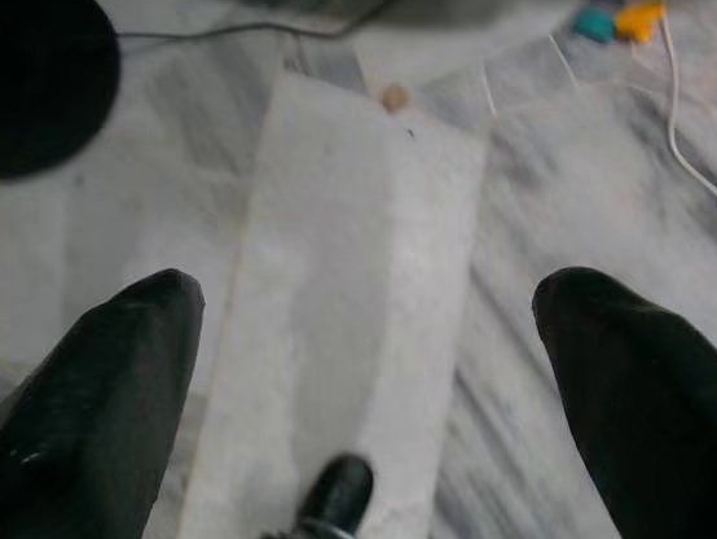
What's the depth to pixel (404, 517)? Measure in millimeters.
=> 616 mm
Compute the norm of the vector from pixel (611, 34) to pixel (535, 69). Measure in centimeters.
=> 10.5 cm
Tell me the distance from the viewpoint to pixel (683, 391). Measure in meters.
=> 0.064 m
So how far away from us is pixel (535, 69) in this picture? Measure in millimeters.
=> 679 mm
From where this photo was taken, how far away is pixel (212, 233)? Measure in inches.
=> 25.9 in
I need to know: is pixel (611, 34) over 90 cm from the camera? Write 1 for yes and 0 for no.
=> 0
